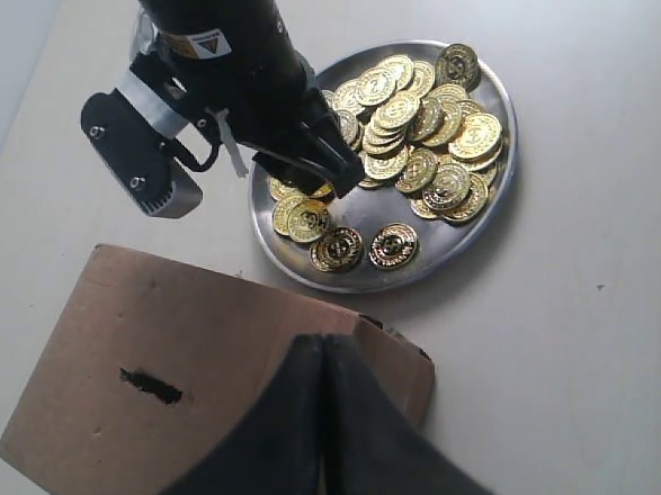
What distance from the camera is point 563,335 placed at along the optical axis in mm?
308

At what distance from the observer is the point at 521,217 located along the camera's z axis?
34.3 cm

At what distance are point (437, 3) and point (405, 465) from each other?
43.2 cm

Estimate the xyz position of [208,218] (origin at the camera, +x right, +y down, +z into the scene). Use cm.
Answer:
(-10.1, -2.4, 46.0)

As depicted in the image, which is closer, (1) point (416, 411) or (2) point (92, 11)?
(1) point (416, 411)

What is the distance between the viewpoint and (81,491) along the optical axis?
280mm

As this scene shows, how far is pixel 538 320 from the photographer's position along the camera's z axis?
1.040ft

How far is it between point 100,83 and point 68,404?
415mm

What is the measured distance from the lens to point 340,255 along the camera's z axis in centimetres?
38.3

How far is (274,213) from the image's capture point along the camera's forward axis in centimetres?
42.1

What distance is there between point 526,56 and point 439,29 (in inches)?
2.98

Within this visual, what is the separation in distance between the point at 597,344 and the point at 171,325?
0.739 feet

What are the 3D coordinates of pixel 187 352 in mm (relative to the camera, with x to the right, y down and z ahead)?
(-73, 53, 283)

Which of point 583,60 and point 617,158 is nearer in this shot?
point 617,158

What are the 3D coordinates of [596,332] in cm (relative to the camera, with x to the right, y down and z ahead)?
(14.2, 4.5, 30.2)

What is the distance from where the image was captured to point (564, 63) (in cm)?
36.7

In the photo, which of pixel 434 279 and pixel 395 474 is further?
pixel 434 279

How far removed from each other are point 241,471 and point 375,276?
0.302 meters

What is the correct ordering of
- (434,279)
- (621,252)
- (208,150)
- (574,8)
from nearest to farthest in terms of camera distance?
(621,252), (434,279), (574,8), (208,150)

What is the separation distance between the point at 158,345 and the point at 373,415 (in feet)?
0.759

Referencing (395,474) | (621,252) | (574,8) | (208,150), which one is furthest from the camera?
(208,150)

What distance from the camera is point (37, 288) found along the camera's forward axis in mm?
523

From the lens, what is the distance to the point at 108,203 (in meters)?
0.523
